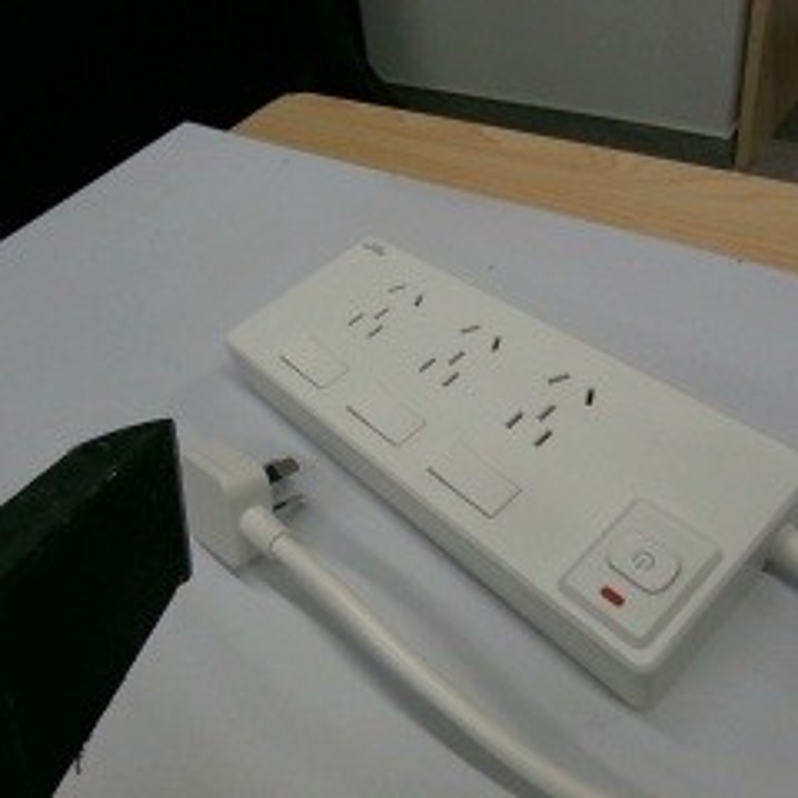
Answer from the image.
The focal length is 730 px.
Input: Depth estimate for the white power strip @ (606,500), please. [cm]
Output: 21.6 centimetres from the camera.
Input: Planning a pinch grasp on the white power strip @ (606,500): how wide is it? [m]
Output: Best guess: 0.087 metres.
